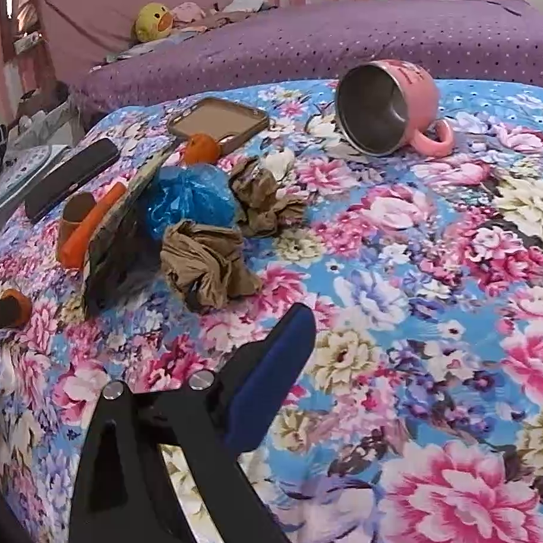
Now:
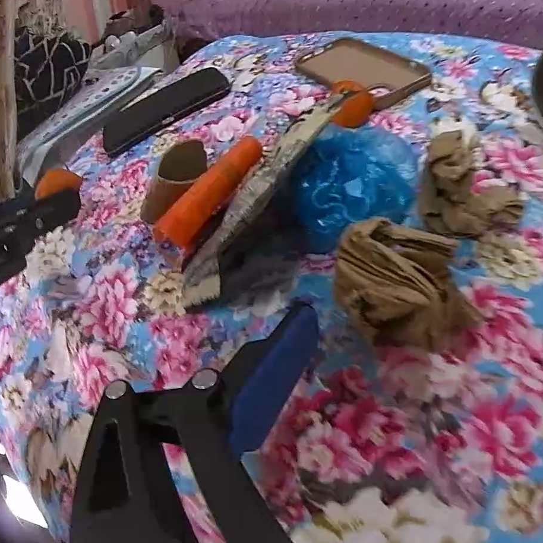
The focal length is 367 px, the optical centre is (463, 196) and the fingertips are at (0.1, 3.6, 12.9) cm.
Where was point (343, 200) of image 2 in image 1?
[169, 214]
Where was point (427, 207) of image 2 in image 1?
[238, 217]
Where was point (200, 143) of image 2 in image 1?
[91, 194]
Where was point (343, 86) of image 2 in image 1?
[194, 138]
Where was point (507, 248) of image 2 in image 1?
[298, 239]
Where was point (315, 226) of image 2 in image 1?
[154, 235]
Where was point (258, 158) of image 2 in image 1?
[122, 194]
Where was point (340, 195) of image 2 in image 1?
[168, 210]
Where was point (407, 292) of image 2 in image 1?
[196, 263]
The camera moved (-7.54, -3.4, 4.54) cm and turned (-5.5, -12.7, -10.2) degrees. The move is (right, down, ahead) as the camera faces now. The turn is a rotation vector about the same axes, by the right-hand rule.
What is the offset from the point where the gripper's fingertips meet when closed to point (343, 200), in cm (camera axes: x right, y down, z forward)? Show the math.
In image 1: (169, 214)
Lens distortion: too large to triangulate
Depth by eye: about 14.2 cm
Right of the camera: about -4.8 cm
Down from the camera: about 0.2 cm
From the fingertips = (right, down, depth) - fingertips = (-4.8, 0.2, 14.2) - (0.1, 3.6, 12.9) = (-4.9, -3.4, 1.3) cm
If I closed now, would that point be between the fingertips? no
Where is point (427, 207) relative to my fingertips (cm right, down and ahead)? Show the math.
In image 1: (238, 217)
Lens distortion: too large to triangulate
Depth by eye: about 18.0 cm
Right of the camera = (x - centre x) * depth / focal length = (427 - 463) * 18.0 / 367 = -1.8 cm
Down from the camera = (y - centre y) * depth / focal length = (207 - 196) * 18.0 / 367 = 0.5 cm
From the fingertips = (right, down, depth) - fingertips = (-1.8, 0.5, 18.0) - (0.1, 3.6, 12.9) = (-1.9, -3.1, 5.1) cm
If I closed now, would that point be between the fingertips? no
